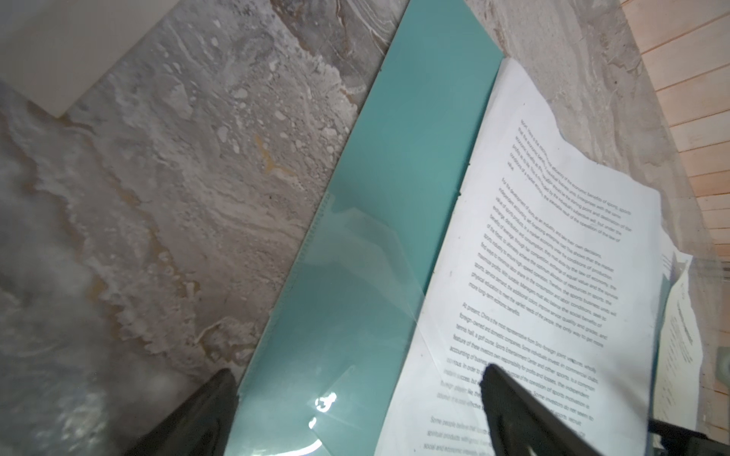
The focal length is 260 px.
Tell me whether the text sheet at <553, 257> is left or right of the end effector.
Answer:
right
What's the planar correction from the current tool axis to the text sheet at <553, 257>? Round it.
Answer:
right 16 centimetres, down 2 centimetres
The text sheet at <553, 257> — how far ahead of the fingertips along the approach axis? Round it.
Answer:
12 centimetres
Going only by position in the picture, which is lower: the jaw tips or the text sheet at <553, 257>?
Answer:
the jaw tips
